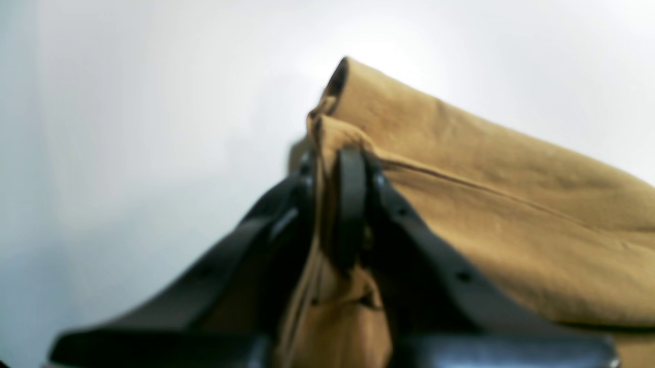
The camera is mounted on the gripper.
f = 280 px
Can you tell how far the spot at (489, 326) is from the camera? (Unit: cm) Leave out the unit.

4.9

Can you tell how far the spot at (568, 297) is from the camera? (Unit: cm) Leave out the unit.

15.1

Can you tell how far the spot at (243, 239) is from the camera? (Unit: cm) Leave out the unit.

7.0

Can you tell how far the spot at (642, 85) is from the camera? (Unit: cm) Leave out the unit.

18.7

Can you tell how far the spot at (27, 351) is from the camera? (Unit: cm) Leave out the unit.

11.4

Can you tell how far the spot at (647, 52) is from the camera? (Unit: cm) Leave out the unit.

19.0

